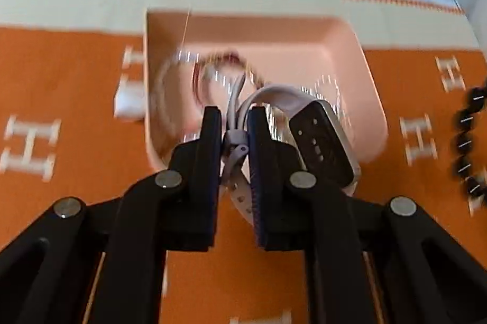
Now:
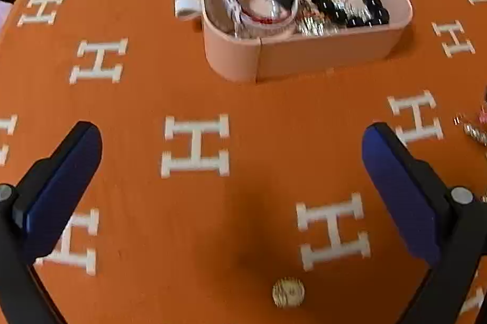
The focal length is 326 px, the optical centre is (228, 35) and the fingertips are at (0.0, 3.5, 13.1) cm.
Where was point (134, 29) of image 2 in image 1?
[69, 108]
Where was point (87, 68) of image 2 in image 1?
[17, 155]
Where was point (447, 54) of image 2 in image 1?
[409, 162]
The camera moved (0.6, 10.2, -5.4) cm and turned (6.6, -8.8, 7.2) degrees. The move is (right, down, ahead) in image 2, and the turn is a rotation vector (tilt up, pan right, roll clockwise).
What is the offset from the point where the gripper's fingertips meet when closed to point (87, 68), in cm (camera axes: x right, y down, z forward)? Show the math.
In image 1: (17, 155)
Lens distortion: too large to triangulate
Estimated depth ≈ 25.7 cm
Right of the camera ≈ -11.9 cm
Down from the camera ≈ 2.8 cm
From the fingertips = (right, down, depth) - fingertips = (-11.9, 2.8, 25.7) - (0.0, 3.5, 13.1) = (-11.9, -0.7, 12.6) cm
Between the fingers? no
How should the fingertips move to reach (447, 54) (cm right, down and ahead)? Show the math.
In image 1: (409, 162)
Lens distortion: too large to triangulate
Estimated depth ≈ 26.9 cm
Right of the camera ≈ 21.7 cm
Down from the camera ≈ 1.9 cm
From the fingertips = (right, down, depth) - fingertips = (21.7, 1.9, 26.9) - (0.0, 3.5, 13.1) = (21.7, -1.6, 13.8) cm
Between the fingers? no
